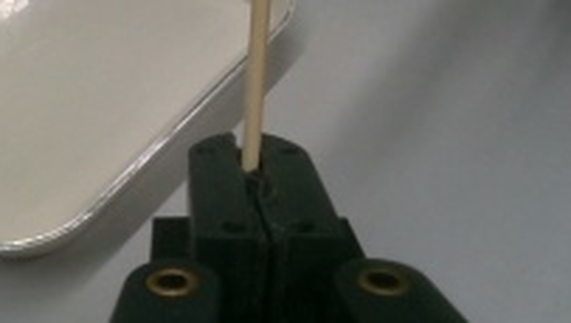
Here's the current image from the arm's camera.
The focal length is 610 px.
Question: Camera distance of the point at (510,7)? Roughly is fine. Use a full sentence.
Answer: The point at (510,7) lies at roughly 0.26 meters from the camera.

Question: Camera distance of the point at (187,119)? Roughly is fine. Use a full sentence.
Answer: The point at (187,119) lies at roughly 0.18 meters from the camera.

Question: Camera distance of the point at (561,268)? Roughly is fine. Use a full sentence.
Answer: The point at (561,268) lies at roughly 0.19 meters from the camera.

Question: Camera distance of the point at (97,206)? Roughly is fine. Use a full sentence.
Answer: The point at (97,206) lies at roughly 0.16 meters from the camera.

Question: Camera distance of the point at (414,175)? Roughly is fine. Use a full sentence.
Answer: The point at (414,175) lies at roughly 0.20 meters from the camera.

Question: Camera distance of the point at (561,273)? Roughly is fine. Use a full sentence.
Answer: The point at (561,273) lies at roughly 0.19 meters from the camera.

